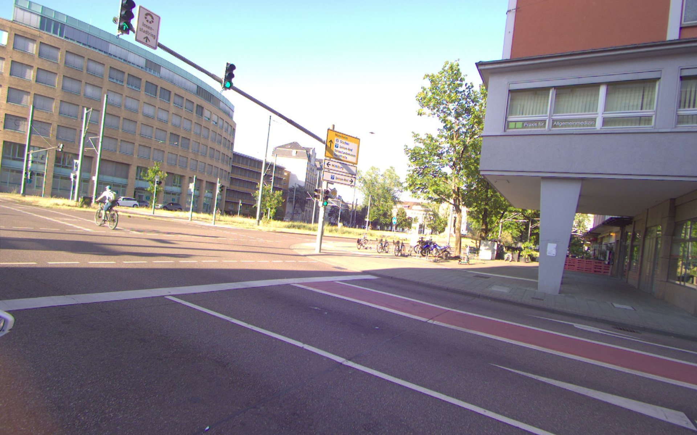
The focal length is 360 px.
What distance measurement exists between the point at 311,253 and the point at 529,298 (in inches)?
380

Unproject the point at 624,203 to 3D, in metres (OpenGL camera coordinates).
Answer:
(12.99, 1.07, -16.92)

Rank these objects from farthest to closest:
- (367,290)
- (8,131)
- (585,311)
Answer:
1. (8,131)
2. (585,311)
3. (367,290)

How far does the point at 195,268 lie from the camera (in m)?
8.84

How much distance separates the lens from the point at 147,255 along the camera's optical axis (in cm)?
973

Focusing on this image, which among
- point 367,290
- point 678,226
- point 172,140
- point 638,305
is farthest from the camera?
point 172,140

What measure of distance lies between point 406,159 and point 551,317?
2013cm

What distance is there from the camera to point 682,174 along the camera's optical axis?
11.0m

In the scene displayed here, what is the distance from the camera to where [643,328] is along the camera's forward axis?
9034 mm

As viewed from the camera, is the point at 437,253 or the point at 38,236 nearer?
the point at 38,236

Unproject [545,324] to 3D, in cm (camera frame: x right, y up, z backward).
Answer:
(443, -214, -813)

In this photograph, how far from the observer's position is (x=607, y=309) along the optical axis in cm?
1071

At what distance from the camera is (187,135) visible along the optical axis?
6956cm

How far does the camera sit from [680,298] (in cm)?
1266

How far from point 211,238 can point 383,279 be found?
9.82 m

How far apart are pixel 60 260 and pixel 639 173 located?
16.0m

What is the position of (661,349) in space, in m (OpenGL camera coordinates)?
(6.24, -2.36, -7.17)

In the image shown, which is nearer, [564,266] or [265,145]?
[564,266]

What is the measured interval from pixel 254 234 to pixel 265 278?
54.1 ft

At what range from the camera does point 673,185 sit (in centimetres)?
1186

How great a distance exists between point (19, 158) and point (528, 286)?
6514 centimetres

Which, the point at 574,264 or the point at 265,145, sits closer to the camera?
the point at 574,264

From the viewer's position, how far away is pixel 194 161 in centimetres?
7255
